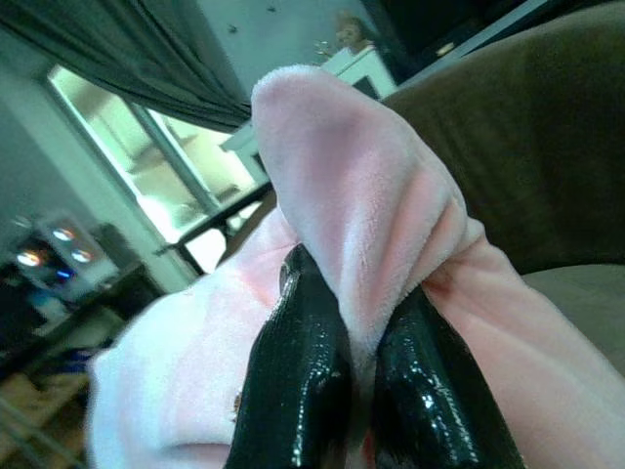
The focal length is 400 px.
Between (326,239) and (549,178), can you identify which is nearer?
(326,239)

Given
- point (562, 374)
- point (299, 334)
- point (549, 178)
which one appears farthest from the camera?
point (549, 178)

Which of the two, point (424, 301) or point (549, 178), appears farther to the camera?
point (549, 178)

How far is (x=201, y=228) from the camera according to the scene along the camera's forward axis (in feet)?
3.512

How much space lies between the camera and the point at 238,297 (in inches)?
4.66

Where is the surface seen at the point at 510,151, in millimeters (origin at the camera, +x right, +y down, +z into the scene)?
(290, -116, 581)

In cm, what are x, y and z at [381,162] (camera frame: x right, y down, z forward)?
(1.2, -1.2, 7.0)

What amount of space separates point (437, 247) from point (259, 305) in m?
0.055

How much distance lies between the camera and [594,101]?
47.4cm

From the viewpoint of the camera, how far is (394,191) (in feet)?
0.228

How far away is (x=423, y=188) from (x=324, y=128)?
0.071 feet

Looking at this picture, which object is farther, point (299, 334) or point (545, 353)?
point (545, 353)

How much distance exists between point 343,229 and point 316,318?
16 mm

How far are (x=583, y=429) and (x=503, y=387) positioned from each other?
0.016 m

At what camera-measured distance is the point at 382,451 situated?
0.209ft

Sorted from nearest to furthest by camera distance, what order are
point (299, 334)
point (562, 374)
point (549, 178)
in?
point (299, 334), point (562, 374), point (549, 178)

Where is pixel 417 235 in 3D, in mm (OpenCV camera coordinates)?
(18, 1, 70)

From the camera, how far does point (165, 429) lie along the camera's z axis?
4.02 inches

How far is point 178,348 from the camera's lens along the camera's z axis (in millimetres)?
123

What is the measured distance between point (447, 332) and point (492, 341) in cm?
4.3

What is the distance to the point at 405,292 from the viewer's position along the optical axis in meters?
0.067

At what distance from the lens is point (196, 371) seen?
107 millimetres
